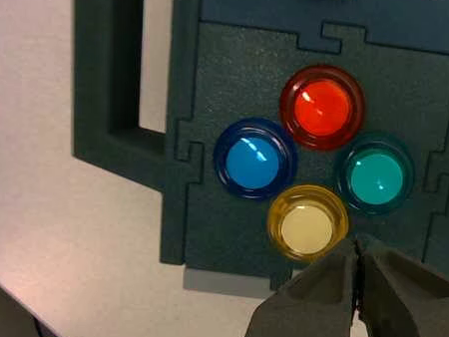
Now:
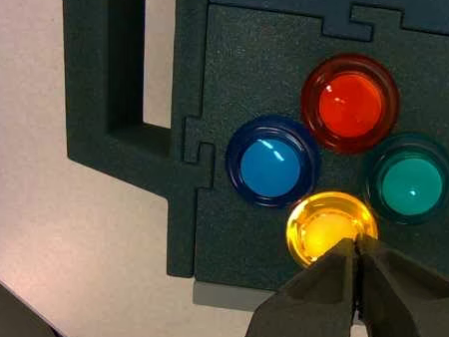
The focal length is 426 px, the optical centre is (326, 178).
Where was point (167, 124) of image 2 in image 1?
[160, 128]
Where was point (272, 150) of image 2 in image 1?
[255, 147]
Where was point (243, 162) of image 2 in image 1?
[229, 158]
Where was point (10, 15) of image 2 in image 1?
[17, 32]
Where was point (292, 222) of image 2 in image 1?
[273, 213]
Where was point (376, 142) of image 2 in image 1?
[345, 140]
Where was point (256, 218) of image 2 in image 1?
[241, 209]
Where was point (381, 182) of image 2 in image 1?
[350, 176]
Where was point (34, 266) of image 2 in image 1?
[32, 267]
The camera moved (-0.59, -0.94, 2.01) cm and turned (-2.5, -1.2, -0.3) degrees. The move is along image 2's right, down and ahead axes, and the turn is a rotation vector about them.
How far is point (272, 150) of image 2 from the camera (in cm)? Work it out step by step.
Match in image 1: (255, 147)
Lens distortion: small
Corrected for the turn = (255, 147) rotated by (2.5, 1.2, 0.3) degrees = (264, 128)
Shift in y = 128 - 150 = -22 px
Pixels from centre = 128 - 178 = -50 px
Depth = (focal length × move down - pixels from centre × move ahead) / shift = (426 × (-0.94) - (-50) × 2.01) / (-22) = (-400.44 - (-100.5)) / (-22) = -299.94 / (-22) = 13.6 cm
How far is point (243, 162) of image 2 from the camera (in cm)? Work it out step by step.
Match in image 1: (229, 158)
Lens distortion: small
Corrected for the turn = (229, 158) rotated by (2.5, 1.2, 0.3) degrees = (238, 139)
Shift in y = 139 - 162 = -23 px
Pixels from centre = 139 - 178 = -39 px
Depth = (focal length × move down - pixels from centre × move ahead) / shift = (426 × (-0.94) - (-39) × 2.01) / (-23) = (-400.44 - (-78.39)) / (-23) = -322.05 / (-23) = 14.0 cm
